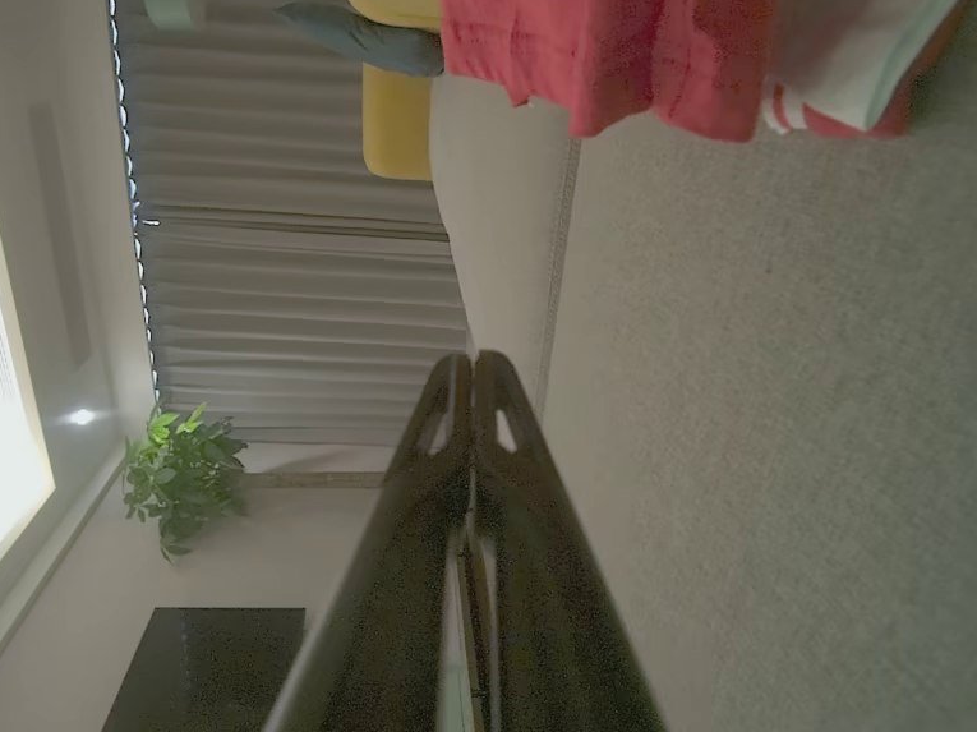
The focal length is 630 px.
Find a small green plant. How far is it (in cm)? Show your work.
Location: (178, 477)
Edge pixels: (185, 413), (185, 552)
Size in pixels = 552 − 413 = 139 px
Actual size ≈ 77.9 cm
Distance from the camera = focal length × actual size ÷ size in pixels = 630 × 77.9 ÷ 139 = 353.1 cm
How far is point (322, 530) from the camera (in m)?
3.715
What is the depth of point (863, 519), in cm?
15.4
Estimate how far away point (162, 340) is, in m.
4.136
